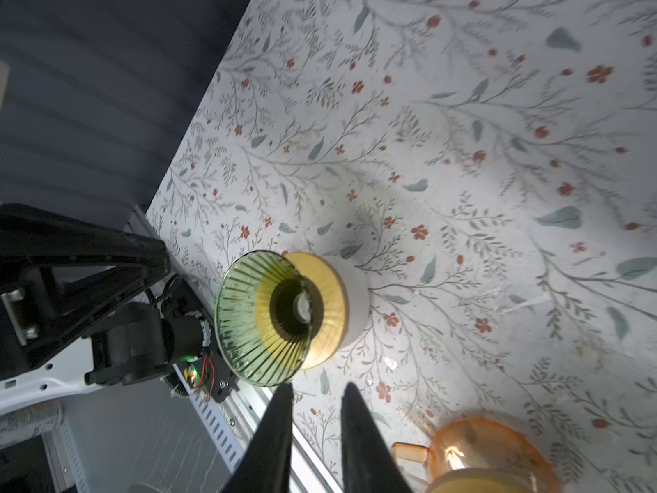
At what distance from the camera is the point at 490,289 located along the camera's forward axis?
27.6 cm

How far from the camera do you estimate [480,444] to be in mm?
265

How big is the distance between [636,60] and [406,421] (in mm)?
374

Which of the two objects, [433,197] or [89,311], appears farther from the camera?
[433,197]

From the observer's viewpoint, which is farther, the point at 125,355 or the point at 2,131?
the point at 2,131

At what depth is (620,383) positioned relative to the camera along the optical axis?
23.3 cm

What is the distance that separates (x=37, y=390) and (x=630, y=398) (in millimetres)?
536

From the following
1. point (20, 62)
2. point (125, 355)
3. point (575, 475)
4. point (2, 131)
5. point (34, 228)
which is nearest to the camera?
point (34, 228)

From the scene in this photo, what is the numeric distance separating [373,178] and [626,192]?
8.74 inches

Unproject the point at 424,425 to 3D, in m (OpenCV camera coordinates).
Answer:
(0.098, 0.171, 0.291)

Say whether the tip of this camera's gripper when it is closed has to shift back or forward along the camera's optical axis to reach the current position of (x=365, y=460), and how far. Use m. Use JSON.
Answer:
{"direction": "back", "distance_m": 0.031}

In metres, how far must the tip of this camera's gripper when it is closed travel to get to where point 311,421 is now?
0.294

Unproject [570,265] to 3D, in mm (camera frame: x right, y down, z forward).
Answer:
(213, 15, 252)

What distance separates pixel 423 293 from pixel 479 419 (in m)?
0.117

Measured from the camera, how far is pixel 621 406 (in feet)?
0.759

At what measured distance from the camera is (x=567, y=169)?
10.20 inches

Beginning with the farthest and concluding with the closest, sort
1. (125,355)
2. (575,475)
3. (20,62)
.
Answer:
(20,62) → (125,355) → (575,475)

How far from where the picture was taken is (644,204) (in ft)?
0.773

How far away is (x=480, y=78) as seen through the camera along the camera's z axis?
297mm

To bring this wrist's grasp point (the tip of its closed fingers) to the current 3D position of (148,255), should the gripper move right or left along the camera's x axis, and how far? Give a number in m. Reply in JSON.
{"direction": "left", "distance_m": 0.106}

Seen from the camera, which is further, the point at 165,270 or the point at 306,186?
the point at 306,186

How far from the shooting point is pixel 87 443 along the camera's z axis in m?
0.554

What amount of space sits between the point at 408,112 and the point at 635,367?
0.297m

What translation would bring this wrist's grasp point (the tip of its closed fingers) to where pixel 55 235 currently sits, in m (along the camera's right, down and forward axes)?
(-0.140, -0.054, 0.045)

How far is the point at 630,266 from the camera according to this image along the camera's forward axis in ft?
0.774

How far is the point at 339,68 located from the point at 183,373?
0.494m

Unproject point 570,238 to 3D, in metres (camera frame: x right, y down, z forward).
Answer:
(0.215, -0.007, 0.254)
